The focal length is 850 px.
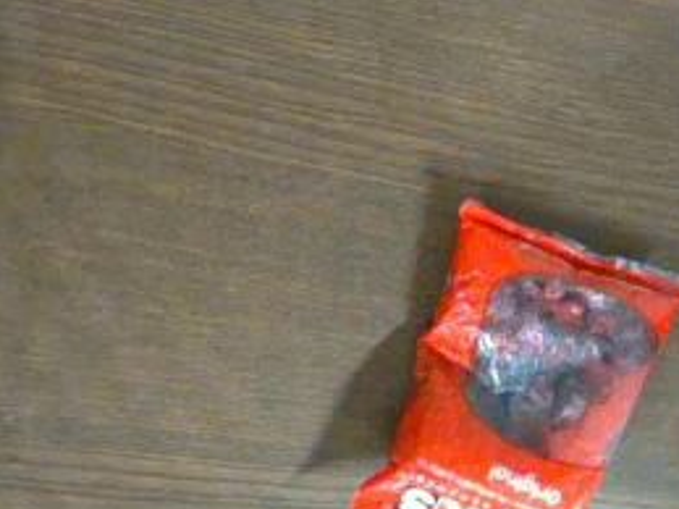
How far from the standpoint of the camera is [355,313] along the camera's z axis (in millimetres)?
392

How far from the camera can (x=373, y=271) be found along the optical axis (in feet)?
1.288

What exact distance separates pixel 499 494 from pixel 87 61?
0.261 m

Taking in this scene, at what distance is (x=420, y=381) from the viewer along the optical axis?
1.257 feet

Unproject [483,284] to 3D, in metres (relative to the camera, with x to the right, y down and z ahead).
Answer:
(0.063, 0.013, 0.373)

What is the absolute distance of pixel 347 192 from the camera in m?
0.390

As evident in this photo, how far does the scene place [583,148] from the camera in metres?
0.400

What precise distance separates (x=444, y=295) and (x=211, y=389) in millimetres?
114

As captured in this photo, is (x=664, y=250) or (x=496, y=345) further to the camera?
(x=664, y=250)

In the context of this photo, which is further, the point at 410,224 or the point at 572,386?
the point at 410,224

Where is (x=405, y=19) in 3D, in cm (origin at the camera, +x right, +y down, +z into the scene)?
(3.0, -10.7, 39.1)

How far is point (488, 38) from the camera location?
0.395 m

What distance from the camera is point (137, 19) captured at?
379 millimetres

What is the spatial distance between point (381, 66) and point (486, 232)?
3.53 inches

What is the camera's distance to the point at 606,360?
0.369 metres

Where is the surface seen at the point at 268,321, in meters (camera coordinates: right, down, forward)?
(-0.032, 0.030, 0.389)

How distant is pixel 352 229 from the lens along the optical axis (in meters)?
0.391

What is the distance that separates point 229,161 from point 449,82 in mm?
107

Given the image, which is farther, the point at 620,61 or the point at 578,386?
the point at 620,61

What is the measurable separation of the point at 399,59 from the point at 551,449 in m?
0.187

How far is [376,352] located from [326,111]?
0.113 meters
